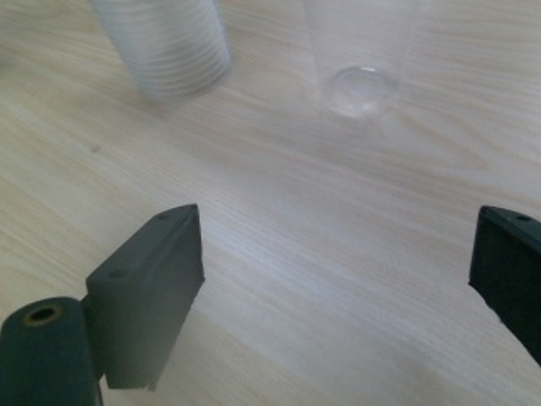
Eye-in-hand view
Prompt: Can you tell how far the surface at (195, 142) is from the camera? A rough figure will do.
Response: 9 inches

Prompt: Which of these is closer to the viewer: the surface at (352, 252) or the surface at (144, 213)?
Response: The surface at (352, 252)

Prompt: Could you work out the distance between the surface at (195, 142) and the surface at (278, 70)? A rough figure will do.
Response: 3 inches

